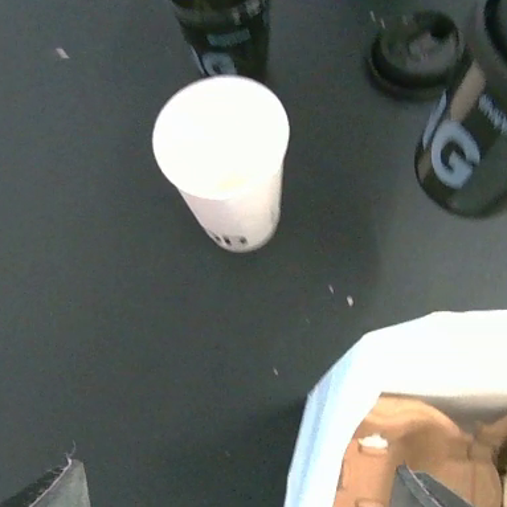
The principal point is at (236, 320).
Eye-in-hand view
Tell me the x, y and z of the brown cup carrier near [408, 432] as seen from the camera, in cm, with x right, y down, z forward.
(11.1, 7.3, 33.7)

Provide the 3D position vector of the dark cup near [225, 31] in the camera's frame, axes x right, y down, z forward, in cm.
(-0.9, -22.2, 39.7)

